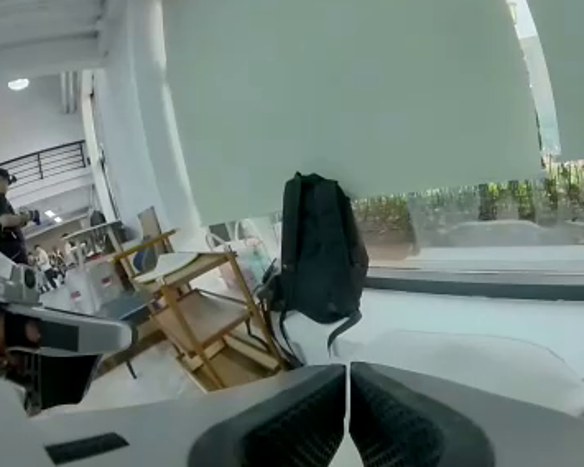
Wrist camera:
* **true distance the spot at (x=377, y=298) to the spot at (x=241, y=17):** 124cm.
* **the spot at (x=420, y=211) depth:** 108cm.
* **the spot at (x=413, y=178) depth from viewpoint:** 61cm.
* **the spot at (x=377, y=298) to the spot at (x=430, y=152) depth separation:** 27cm.
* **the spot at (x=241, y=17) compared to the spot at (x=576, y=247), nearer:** The spot at (x=576, y=247).
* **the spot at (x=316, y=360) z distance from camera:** 83cm.
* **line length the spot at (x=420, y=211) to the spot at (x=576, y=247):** 69cm.
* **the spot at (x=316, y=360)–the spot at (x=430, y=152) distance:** 77cm.
